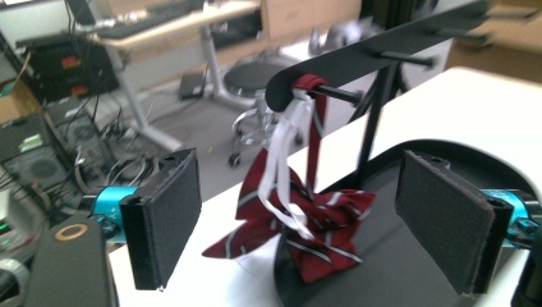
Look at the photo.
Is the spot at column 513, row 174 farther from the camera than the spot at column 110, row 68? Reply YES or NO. NO
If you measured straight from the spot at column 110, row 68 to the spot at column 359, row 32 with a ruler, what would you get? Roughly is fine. 2.1 metres
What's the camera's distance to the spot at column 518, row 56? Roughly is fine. 1.3 metres
